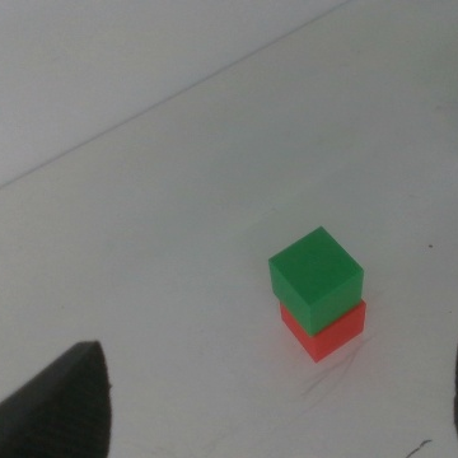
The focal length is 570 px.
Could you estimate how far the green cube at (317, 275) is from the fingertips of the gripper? 28.9 cm
